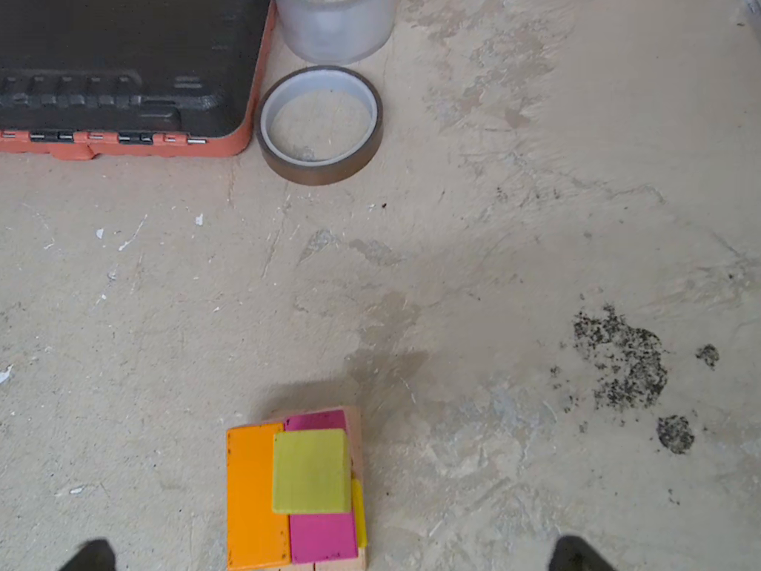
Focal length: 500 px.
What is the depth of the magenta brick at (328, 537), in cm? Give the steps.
Actual size ≈ 2.9 cm
Opposite edges: (290, 540), (355, 535)
Apparent size = √((355 - 290)² + (540 - 535)²) = 65 px
Distance = focal length × actual size / apparent size = 500 × 2.9 / 65 = 22.3 cm
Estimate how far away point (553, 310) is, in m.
0.298
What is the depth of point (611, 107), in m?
0.355
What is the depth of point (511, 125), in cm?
35.6
